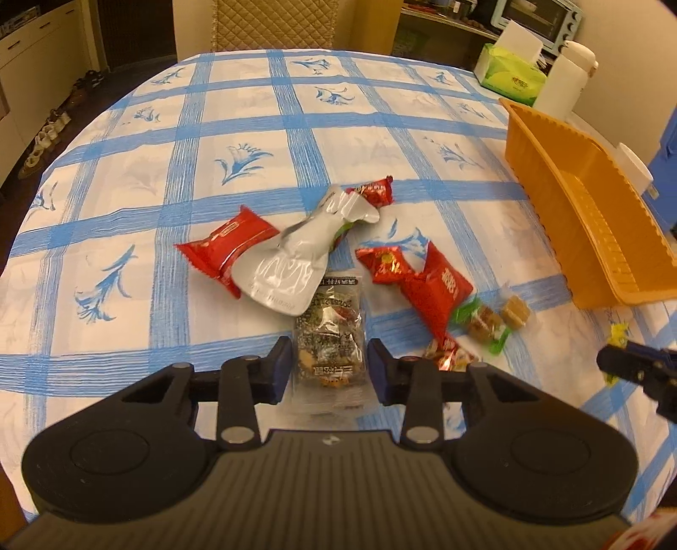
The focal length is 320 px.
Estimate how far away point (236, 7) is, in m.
0.73
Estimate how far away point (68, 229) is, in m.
0.20
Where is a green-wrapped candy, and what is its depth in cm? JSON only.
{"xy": [482, 324], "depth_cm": 18.6}
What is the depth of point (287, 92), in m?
0.35
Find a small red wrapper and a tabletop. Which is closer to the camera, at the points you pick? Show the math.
Small red wrapper: at (372, 193), depth ≈ 23.0 cm
Tabletop: at (254, 140), depth ≈ 28.1 cm
Depths: 23.0 < 28.1
Closer to the camera: small red wrapper
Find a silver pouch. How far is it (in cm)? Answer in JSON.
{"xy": [292, 262], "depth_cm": 17.4}
